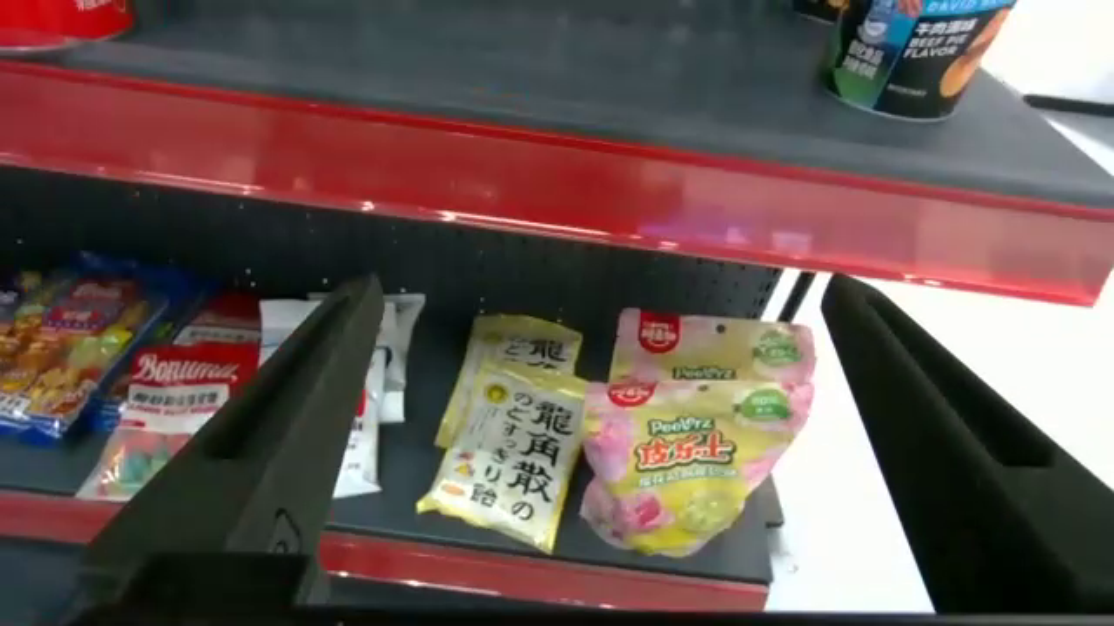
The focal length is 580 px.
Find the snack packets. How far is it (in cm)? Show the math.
Location: (521, 426)
Edges: (460, 432), (572, 467)
Apparent size = √((572 - 460)² + (467 - 432)²) = 117 px
Physical size ≈ 11.9 cm
Depth = focal length · physical size / apparent size = 580 · 11.9 / 117 = 59.0 cm
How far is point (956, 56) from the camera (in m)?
0.242
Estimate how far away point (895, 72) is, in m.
0.253
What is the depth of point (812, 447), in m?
1.237
